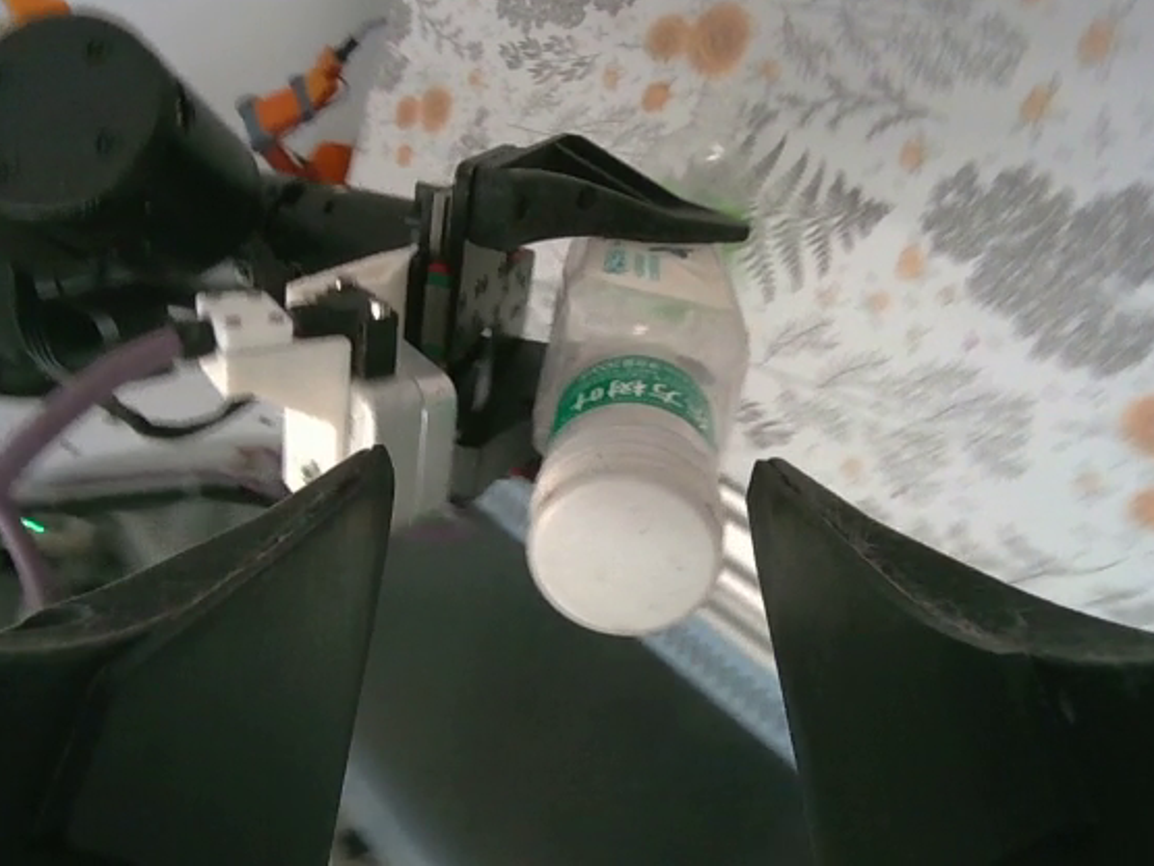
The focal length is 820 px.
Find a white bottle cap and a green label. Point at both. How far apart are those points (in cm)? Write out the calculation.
White bottle cap: at (623, 545), depth: about 15.8 cm
Green label: at (654, 383), depth: about 19.4 cm
Difference across the image: about 3.2 cm
Depth difference = 19.4 - 15.8 = 3.6 cm
Total distance = sqrt(difference across the image^2 + depth difference^2) = sqrt(3.2^2 + 3.6^2) = 4.8 cm
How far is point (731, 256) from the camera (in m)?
0.52
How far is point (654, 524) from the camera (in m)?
0.16
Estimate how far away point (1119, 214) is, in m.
0.38
